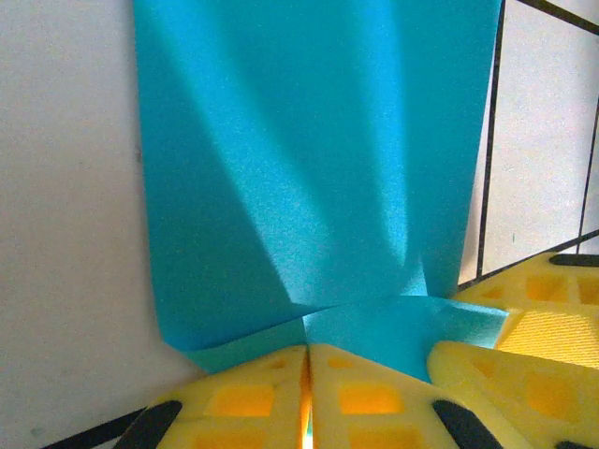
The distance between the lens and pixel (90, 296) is 6.3cm.
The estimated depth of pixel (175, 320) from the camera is 7.1cm.
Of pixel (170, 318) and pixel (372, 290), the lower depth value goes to pixel (170, 318).
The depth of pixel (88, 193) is 6.0cm.
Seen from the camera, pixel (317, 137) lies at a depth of 8.4cm.
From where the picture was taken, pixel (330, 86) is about 8.3cm away.
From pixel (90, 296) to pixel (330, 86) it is 6.4cm.
